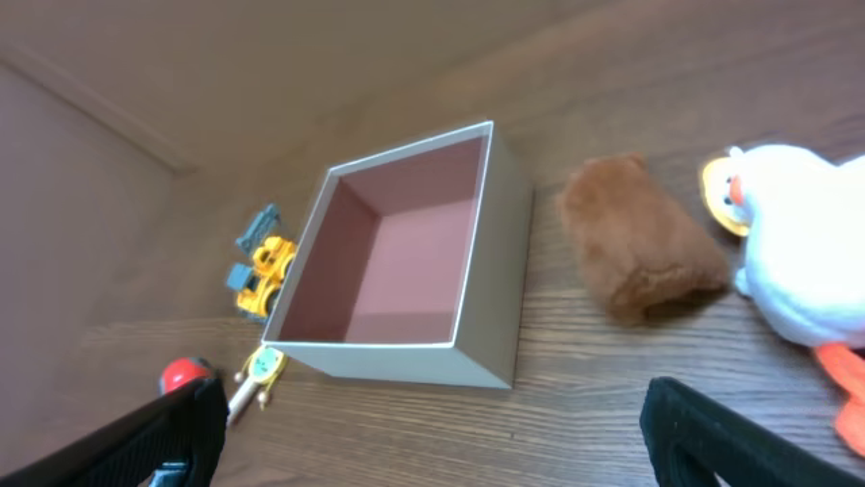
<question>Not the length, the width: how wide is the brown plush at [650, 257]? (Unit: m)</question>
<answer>approx. 0.07 m</answer>
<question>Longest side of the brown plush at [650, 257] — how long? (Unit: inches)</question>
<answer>approx. 4 in</answer>
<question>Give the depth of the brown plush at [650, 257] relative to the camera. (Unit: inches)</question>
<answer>approx. 10 in</answer>
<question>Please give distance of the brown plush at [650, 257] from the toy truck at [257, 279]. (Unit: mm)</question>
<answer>approx. 411 mm</answer>
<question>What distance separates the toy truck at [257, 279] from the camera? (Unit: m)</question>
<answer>approx. 0.50 m</answer>
